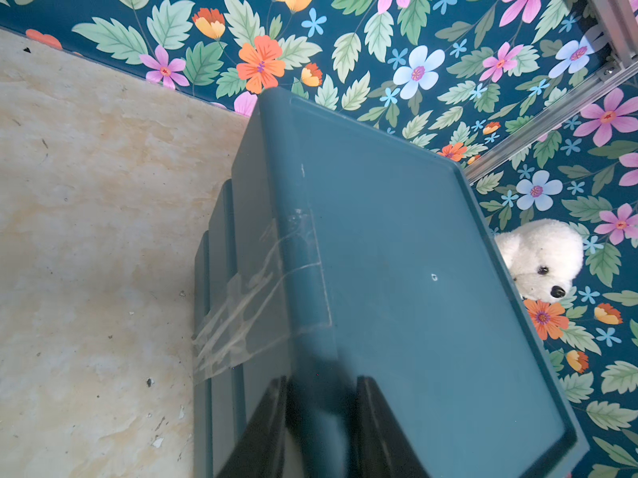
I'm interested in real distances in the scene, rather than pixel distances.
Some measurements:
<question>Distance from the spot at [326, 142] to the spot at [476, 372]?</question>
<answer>Close to 5.7 in.</answer>
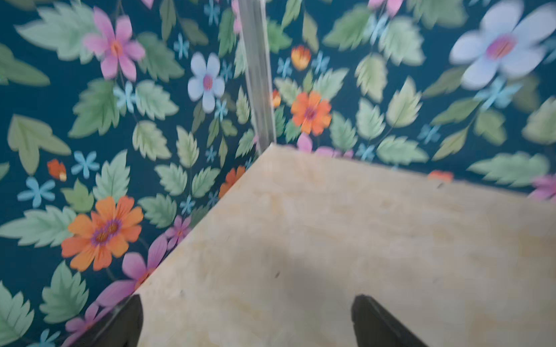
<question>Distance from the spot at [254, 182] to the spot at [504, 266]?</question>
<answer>Close to 15.2 in.</answer>
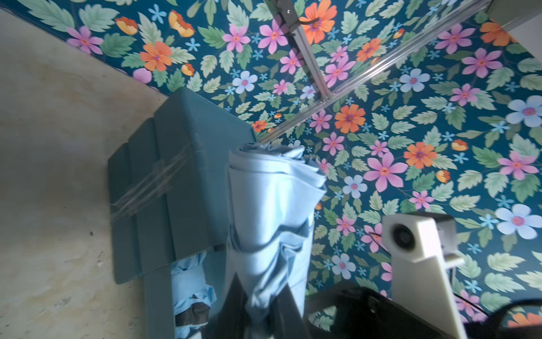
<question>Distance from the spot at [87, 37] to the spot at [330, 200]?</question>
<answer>Close to 34.5 in.</answer>
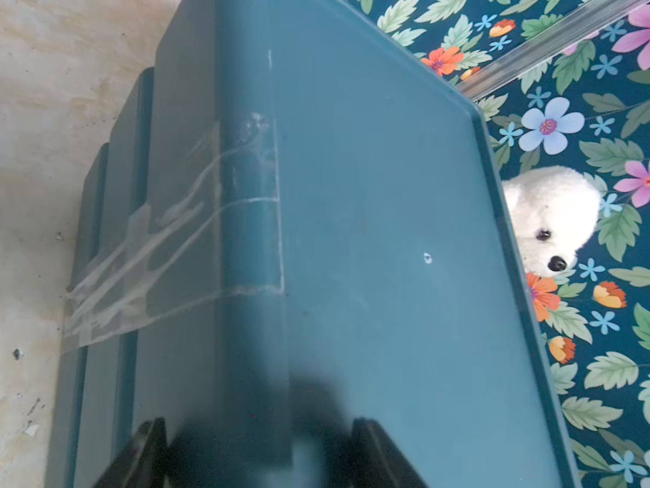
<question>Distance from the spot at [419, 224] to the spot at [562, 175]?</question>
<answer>Close to 15.8 in.</answer>
